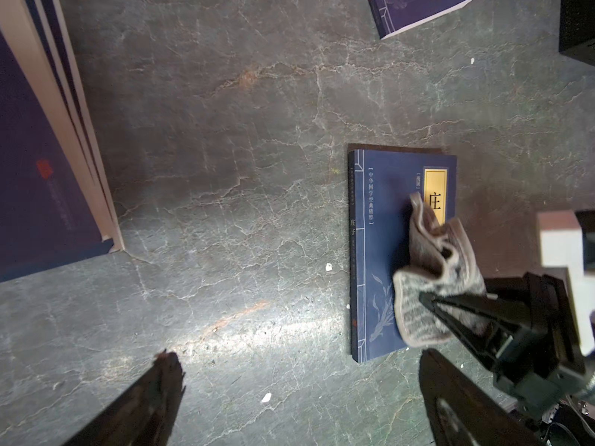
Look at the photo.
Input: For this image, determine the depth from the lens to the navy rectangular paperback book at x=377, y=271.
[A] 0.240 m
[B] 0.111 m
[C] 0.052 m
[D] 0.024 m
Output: A
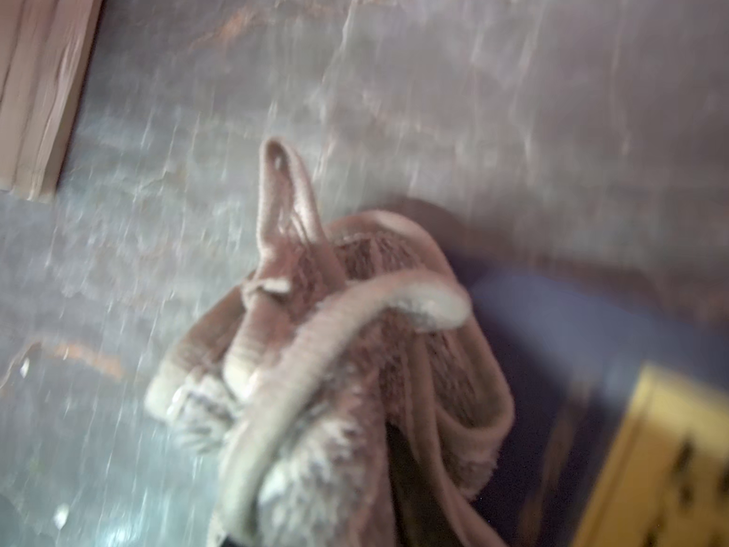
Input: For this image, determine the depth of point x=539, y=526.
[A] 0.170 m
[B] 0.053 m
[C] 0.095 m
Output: C
